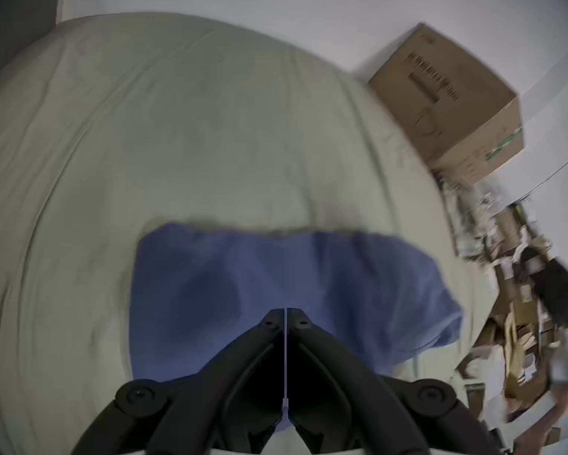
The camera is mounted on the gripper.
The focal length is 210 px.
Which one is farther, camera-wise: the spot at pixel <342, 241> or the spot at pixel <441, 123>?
I'd go with the spot at pixel <441, 123>.
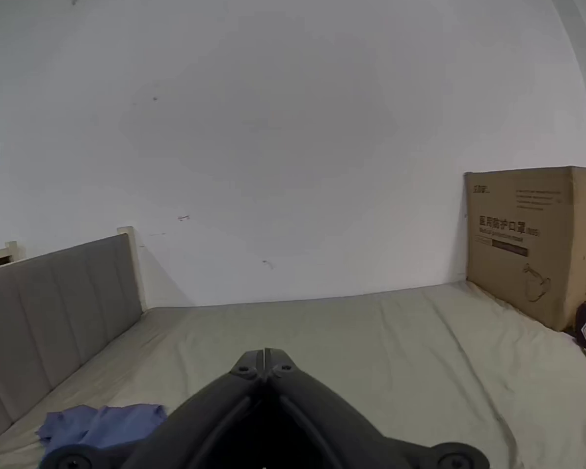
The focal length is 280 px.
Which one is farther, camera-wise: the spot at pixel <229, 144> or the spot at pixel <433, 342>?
I'd go with the spot at pixel <229, 144>.
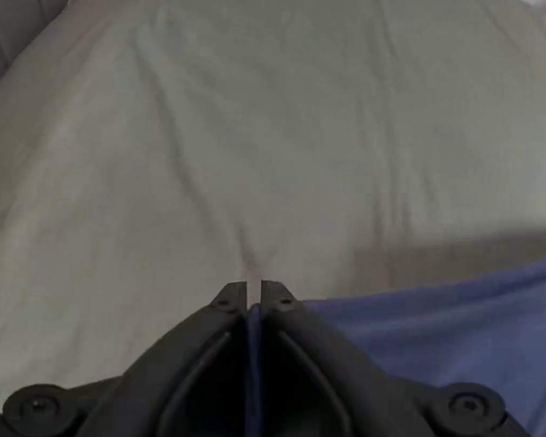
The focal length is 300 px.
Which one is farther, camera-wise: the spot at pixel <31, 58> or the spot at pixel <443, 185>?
I'd go with the spot at pixel <31, 58>.
